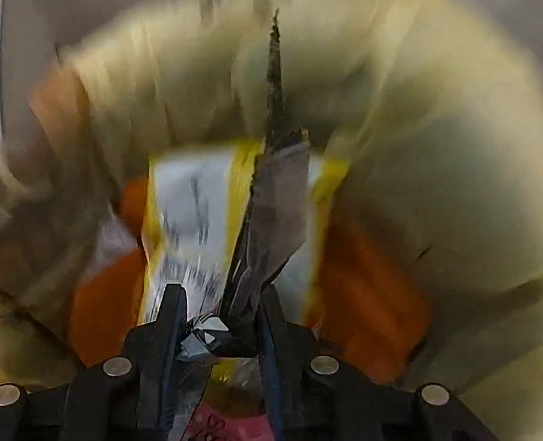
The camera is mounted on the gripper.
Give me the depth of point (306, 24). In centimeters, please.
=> about 11.3 cm
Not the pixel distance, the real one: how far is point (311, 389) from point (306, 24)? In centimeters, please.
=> about 11.0 cm
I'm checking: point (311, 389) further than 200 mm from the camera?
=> no
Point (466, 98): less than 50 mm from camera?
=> no
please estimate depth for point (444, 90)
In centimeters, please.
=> about 10.3 cm
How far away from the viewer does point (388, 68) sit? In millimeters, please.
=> about 111 mm
